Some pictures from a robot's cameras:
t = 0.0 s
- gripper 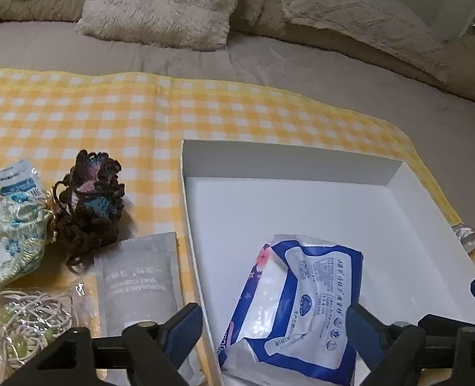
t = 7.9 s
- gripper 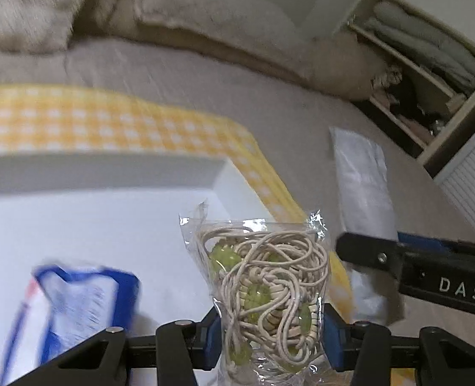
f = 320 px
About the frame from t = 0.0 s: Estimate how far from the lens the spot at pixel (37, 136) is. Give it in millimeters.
348

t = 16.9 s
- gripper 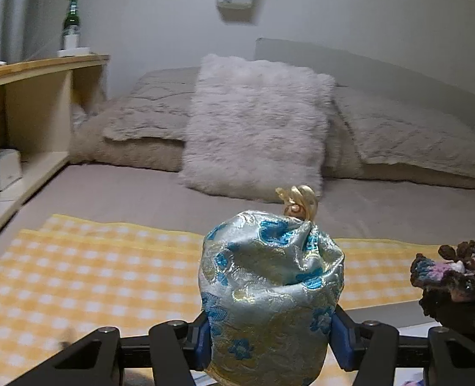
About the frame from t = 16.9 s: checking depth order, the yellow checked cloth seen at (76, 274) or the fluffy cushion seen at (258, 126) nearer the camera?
yellow checked cloth

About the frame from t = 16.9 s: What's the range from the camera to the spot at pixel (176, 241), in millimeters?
567

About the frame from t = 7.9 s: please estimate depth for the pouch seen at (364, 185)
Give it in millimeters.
190

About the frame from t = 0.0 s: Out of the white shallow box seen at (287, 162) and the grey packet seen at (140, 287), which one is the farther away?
white shallow box

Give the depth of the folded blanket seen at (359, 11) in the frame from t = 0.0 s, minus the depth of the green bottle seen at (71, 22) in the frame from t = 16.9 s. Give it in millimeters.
-126

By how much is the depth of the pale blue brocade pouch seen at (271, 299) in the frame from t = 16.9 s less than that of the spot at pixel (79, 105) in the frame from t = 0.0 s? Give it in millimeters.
302

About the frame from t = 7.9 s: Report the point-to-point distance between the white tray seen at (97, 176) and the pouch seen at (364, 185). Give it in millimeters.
266

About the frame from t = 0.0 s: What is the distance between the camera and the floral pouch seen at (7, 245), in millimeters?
195

